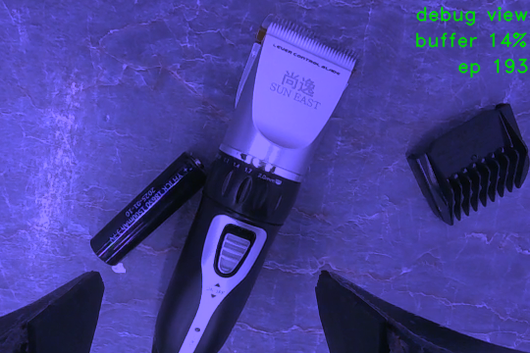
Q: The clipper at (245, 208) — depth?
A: 15.8 cm
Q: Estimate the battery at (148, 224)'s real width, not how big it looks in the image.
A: 1.8 cm
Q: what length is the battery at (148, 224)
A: 6.7 cm
